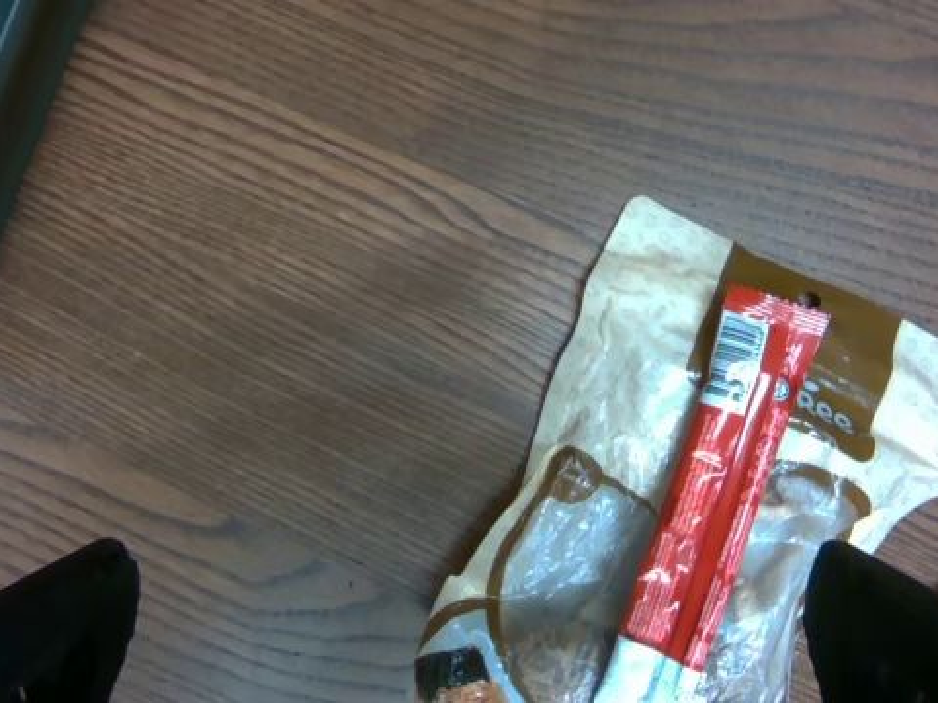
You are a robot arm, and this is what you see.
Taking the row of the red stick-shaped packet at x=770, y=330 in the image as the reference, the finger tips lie below it.
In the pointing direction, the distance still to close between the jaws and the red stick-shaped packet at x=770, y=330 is 123 mm.
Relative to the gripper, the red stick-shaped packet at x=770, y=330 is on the right.
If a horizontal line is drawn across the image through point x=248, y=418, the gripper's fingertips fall below it.
